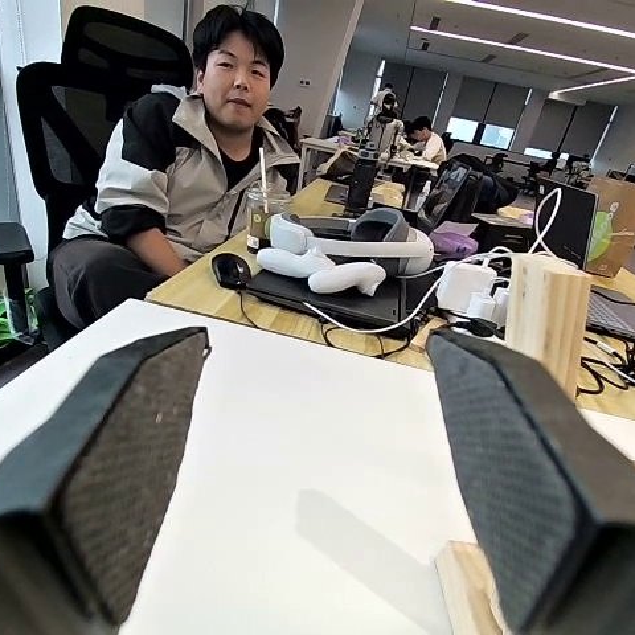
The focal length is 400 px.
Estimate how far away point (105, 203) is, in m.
0.898
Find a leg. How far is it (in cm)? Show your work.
Pixel: (97, 274)
Edge pixels: (55, 294), (134, 255)
Span in the image = √((134 − 55)² + (294 − 255)²) = 88 px
Actual span ≈ 18.1 cm
Distance from the camera = focal length × actual span ÷ span in the image = 400 × 18.1 ÷ 88 = 82.3 cm
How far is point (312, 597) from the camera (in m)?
0.259
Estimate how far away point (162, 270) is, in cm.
89.9
